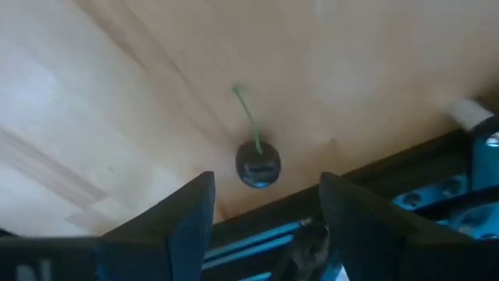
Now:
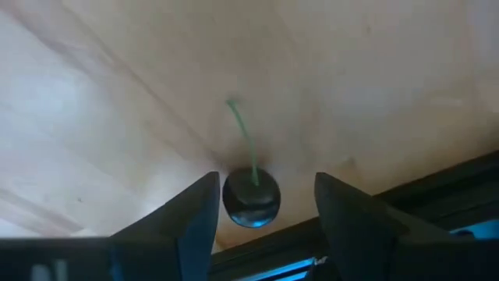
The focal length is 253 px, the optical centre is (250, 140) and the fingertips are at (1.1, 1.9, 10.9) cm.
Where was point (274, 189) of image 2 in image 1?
[275, 156]
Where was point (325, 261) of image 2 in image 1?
[310, 222]
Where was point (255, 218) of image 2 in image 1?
[260, 178]
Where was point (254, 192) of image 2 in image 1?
[259, 159]
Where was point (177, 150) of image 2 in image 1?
[199, 128]
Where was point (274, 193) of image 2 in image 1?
[276, 159]
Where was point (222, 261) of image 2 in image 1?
[224, 227]
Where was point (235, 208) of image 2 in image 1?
[245, 171]
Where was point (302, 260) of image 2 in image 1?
[292, 222]
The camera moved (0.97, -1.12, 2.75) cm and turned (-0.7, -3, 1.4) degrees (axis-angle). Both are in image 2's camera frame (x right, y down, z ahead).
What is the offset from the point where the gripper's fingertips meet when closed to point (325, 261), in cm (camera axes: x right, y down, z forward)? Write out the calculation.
Match in image 1: (310, 222)
Lens distortion: small
Corrected for the turn = (310, 222) rotated by (0.7, 3, -1.4) degrees = (326, 218)
Parallax in y = 218 − 261 = -43 px
Pixels from centre = 218 − 140 = 78 px
Depth = (focal length × move down − pixels from centre × move ahead) ÷ parallax = (253 × (-1.12) − 78 × 2.75) ÷ (-43) = (-283.36 − 214.5) ÷ (-43) = -497.86 ÷ (-43) = 11.6 cm
Right of the camera = (x − centre x) × depth ÷ focal length = (325 − 250) × 11.6 ÷ 253 = 3.4 cm
Down from the camera = (y − centre y) × depth ÷ focal length = (261 − 140) × 11.6 ÷ 253 = 5.5 cm
From the fingertips = (right, down, depth) − fingertips = (3.4, 5.5, 11.6) − (1.1, 1.9, 10.9) = (2.3, 3.6, 0.7) cm
If I closed now, would that point be between the fingertips? no
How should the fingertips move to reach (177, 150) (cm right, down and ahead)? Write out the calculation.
Match in image 1: (199, 128)
Lens distortion: small
Corrected for the turn = (199, 128) rotated by (0.7, 3, -1.4) degrees = (212, 126)
Parallax in x = 212 − 177 = 35 px
Pixels from centre = 212 − 250 = -38 px
Depth = (focal length × move right − pixels from centre × move ahead) ÷ parallax = (253 × 0.97 − (-38) × 2.75) ÷ 35 = (245.41 − (-104.5)) ÷ 35 = 349.91 ÷ 35 = 10.0 cm
Right of the camera = (x − centre x) × depth ÷ focal length = (177 − 250) × 10.0 ÷ 253 = -2.9 cm
Down from the camera = (y − centre y) × depth ÷ focal length = (150 − 140) × 10.0 ÷ 253 = 0.4 cm
From the fingertips = (right, down, depth) − fingertips = (-2.9, 0.4, 10.0) − (1.1, 1.9, 10.9) = (-4.0, -1.5, -0.9) cm
If I closed now, would that point be between the fingertips? maybe
